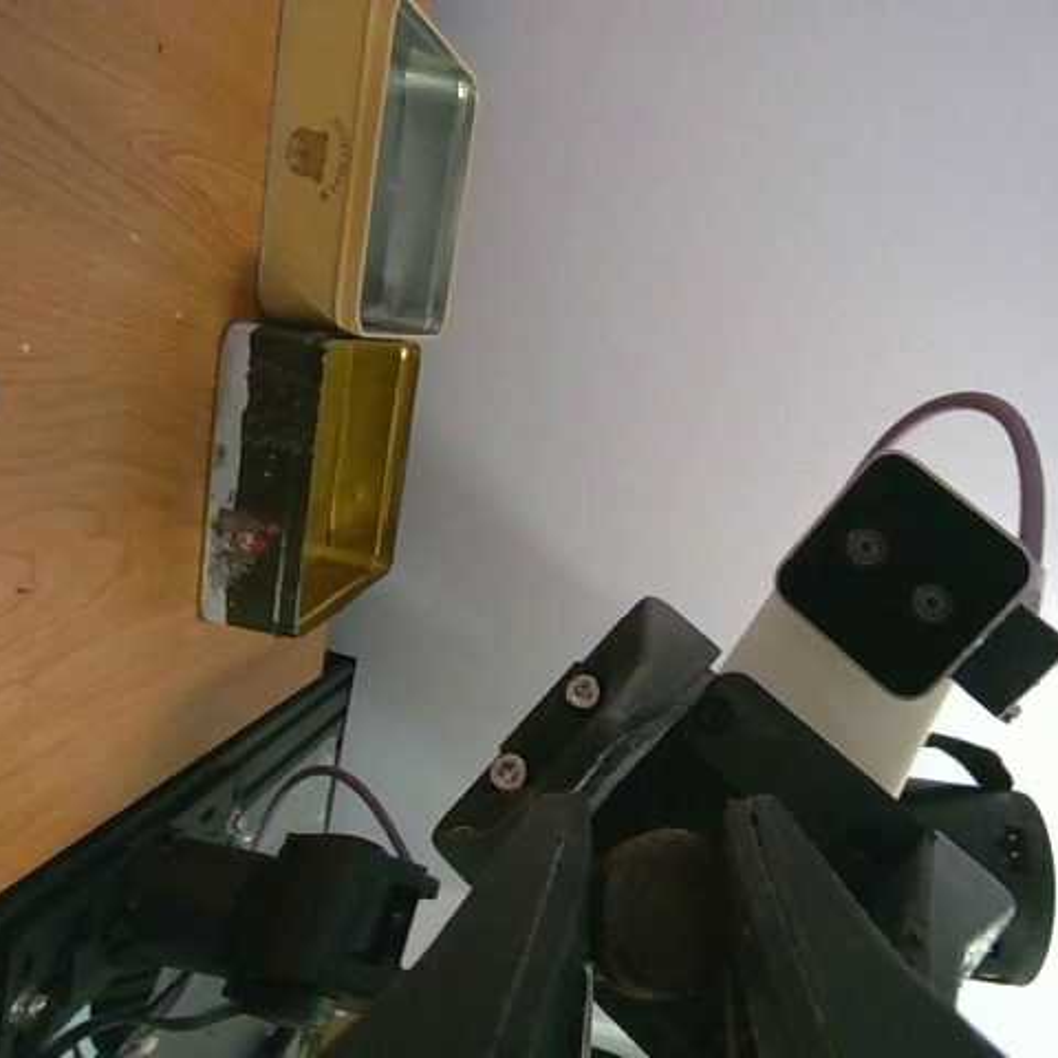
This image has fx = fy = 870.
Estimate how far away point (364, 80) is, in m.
0.441
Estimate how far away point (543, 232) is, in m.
0.720
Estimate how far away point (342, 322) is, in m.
0.469
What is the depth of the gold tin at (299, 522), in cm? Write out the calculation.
Physical span: about 16.4 cm
Edges: (286, 633), (323, 333)
Span in the image = sqrt((323 - 286)^2 + (633 - 333)^2) = 302 px
Distance from the camera = focal length * physical span / span in the image = 870 * 16.4 / 302 = 47.2 cm
